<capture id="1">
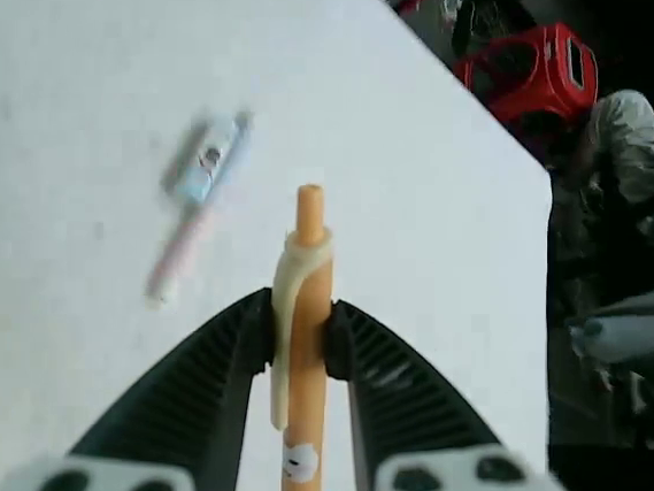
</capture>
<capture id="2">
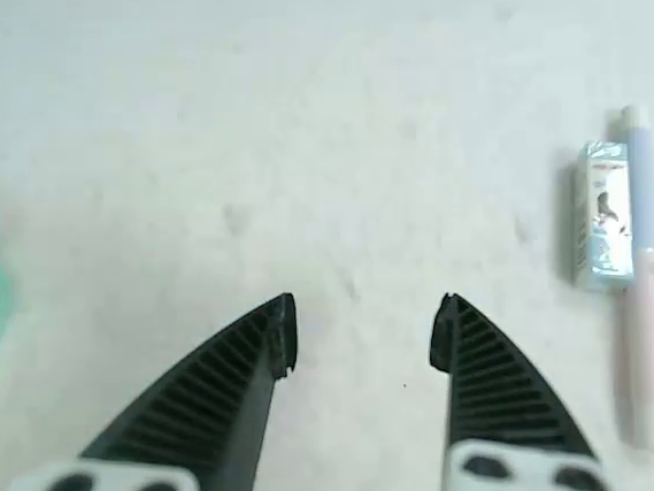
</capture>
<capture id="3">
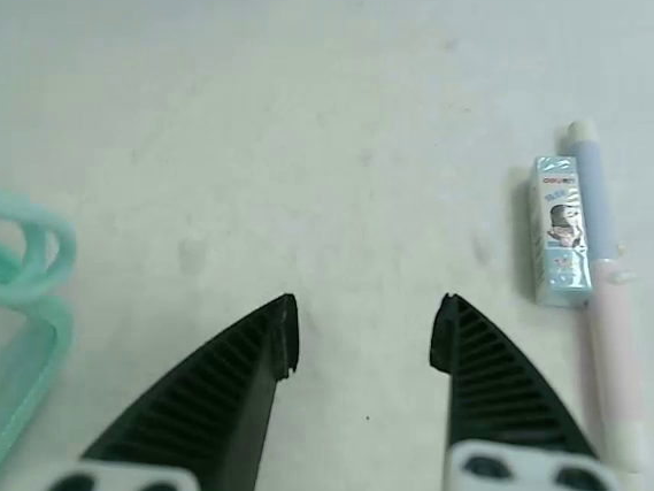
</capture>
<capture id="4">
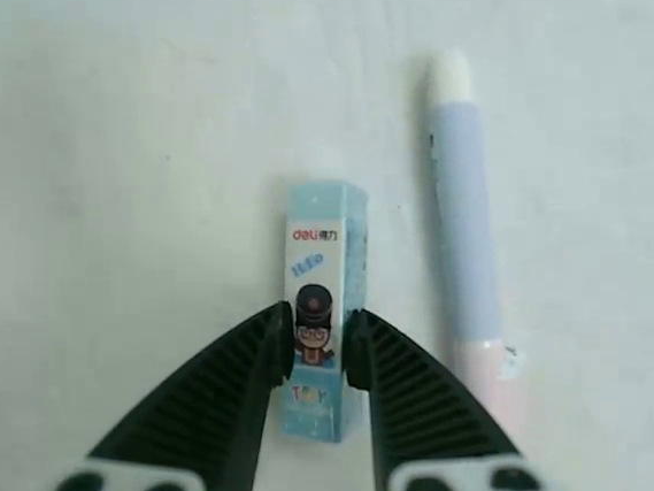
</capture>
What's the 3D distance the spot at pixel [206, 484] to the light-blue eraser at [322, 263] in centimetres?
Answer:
6.4 cm
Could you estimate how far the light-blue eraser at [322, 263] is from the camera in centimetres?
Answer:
13.2 cm
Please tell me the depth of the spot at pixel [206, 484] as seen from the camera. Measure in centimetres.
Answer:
7.8 cm
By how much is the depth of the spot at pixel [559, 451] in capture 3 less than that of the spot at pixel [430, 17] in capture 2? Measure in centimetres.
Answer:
19.6 cm
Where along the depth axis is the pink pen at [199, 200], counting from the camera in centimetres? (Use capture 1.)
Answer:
30.7 cm
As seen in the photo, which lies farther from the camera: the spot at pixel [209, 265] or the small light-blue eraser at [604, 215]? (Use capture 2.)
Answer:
the spot at pixel [209, 265]
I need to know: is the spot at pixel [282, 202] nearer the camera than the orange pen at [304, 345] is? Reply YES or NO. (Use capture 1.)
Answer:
NO
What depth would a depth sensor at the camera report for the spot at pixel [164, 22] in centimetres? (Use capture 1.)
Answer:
31.6 cm
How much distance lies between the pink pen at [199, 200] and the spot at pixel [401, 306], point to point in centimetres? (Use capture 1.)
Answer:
17.3 cm
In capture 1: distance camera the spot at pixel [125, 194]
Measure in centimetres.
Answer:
28.2 cm
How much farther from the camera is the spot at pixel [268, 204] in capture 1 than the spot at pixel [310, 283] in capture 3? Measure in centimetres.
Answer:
11.7 cm
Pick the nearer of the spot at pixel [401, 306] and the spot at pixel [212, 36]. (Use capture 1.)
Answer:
the spot at pixel [212, 36]
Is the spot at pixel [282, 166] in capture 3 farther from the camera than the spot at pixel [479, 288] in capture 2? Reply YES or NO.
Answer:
YES
